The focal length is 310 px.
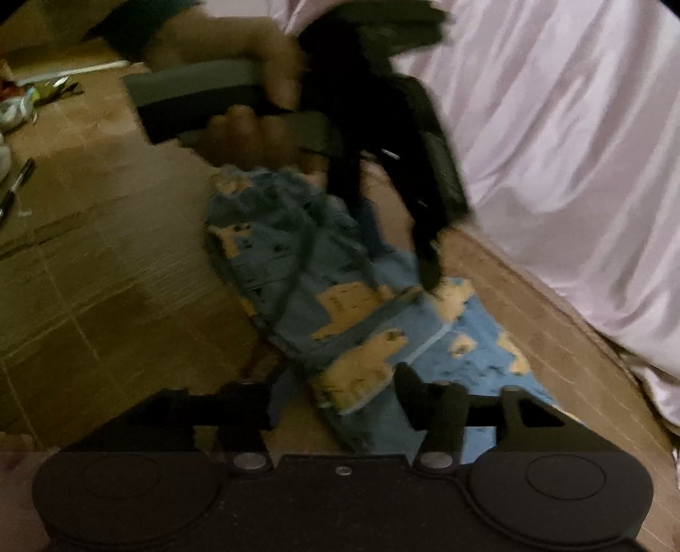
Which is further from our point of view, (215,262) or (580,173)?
(580,173)

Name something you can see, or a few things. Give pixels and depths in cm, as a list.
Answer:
- pants [349, 306]: 25.5 cm

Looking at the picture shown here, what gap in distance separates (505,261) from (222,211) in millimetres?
409

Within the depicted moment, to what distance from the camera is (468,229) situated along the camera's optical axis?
0.483 m

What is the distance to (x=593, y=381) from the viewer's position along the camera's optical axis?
13.11 inches

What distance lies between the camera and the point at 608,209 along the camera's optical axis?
13.94 inches

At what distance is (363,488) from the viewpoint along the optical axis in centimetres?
4.9

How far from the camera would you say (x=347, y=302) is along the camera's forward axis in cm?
25.8

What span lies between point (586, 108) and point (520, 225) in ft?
0.744

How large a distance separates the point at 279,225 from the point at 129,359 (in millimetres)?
180

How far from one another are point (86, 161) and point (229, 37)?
0.286 m

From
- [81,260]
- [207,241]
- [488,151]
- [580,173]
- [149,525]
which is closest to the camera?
[149,525]

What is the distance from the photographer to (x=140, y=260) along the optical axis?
0.211 meters

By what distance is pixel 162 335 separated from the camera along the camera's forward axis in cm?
17.7

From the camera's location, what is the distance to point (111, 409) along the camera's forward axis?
13.0 centimetres

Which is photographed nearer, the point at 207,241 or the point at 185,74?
the point at 185,74

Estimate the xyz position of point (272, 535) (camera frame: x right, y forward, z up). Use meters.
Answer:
(-0.011, 0.037, -0.037)

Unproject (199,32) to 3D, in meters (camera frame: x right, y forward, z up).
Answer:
(-0.082, 0.124, 0.147)
